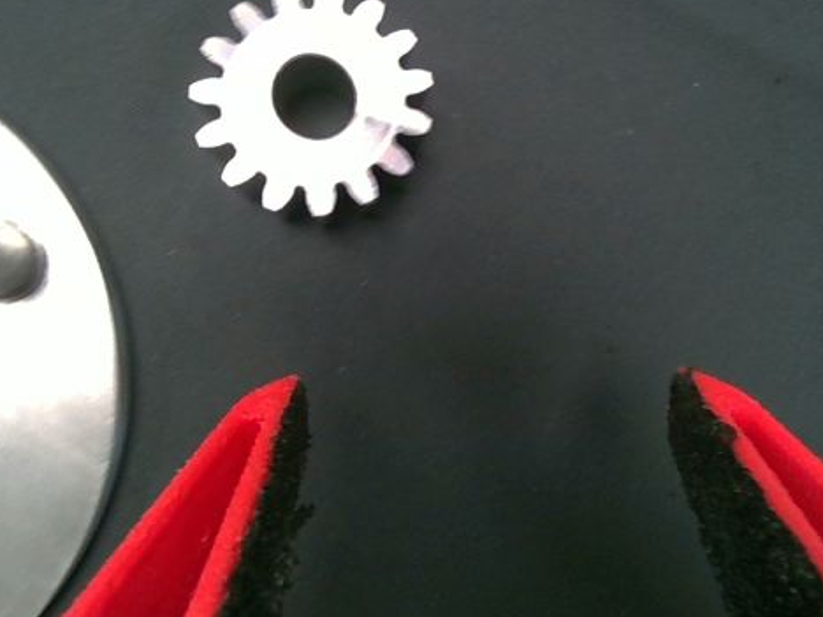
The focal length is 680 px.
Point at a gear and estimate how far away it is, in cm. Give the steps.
Pixel: (292, 160)
Edges: (190, 99), (405, 99)
Size in pixels = 405 − 190 = 215 px
Physical size ≈ 3.7 cm
Depth = focal length × physical size / size in pixels = 680 × 3.7 / 215 = 11.7 cm
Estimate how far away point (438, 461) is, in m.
0.14
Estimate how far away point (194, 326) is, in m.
0.14
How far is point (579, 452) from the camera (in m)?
0.14
